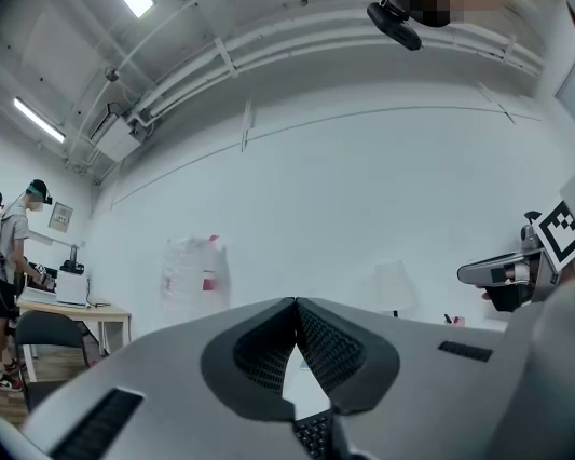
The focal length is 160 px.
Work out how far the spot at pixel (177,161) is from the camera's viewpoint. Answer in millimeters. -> About 1496 mm
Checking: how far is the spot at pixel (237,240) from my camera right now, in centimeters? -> About 96 cm
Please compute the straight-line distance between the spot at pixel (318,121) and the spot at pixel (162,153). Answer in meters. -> About 2.03 m
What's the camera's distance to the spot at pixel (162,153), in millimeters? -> About 1743 mm
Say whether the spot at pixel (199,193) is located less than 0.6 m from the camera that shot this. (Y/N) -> N
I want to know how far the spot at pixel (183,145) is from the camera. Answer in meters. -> About 1.59 m
